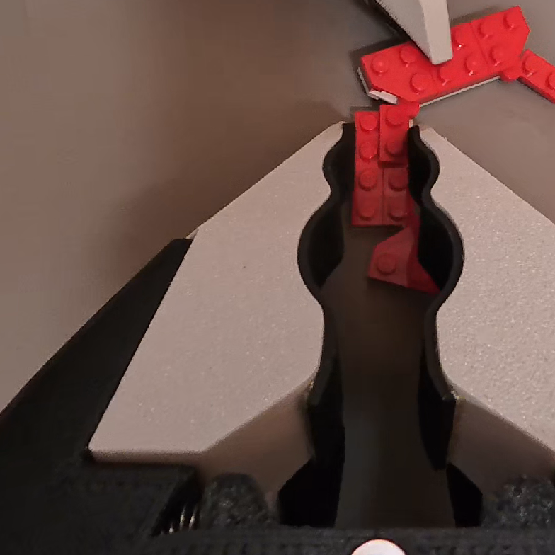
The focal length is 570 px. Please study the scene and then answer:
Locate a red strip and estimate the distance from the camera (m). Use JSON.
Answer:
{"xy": [382, 182], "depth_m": 0.146}

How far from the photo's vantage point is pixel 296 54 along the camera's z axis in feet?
0.528

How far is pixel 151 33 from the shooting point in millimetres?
170

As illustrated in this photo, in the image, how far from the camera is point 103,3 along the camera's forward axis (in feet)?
0.572

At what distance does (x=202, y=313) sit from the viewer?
87 millimetres

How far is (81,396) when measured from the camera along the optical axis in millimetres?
80

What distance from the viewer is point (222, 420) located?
0.074 m

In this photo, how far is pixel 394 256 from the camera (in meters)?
0.143
